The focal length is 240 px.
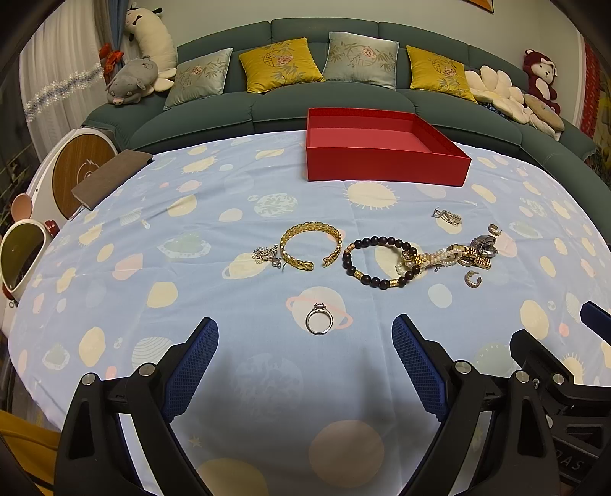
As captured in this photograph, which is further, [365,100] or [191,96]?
[191,96]

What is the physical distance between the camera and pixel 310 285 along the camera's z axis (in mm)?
196

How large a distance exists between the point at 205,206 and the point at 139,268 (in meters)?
0.117

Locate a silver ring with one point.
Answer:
(320, 323)

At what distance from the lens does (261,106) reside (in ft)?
2.759

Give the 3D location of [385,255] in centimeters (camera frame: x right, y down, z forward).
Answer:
(7.4, -0.1, 21.2)

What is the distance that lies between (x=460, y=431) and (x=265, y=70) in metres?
1.426

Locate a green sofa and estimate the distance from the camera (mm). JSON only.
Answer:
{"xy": [267, 107], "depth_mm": 837}

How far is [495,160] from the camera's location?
38.1cm

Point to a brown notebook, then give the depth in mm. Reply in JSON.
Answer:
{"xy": [111, 177], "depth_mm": 385}

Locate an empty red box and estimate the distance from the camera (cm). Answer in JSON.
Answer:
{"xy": [386, 168], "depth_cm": 28.5}

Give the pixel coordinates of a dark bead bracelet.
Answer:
(378, 263)

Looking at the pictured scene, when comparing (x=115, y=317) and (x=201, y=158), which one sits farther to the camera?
(x=201, y=158)

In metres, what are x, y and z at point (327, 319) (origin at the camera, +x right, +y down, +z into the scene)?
(0.016, 0.047, 0.174)

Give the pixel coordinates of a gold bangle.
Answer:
[309,244]

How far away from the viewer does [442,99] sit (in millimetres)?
828

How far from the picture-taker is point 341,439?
11.4 cm

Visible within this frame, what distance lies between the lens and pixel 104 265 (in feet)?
0.734

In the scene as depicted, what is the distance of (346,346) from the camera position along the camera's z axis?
158mm

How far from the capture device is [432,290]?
0.596 feet

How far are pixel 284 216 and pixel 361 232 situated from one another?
85 mm

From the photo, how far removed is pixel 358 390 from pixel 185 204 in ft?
0.995
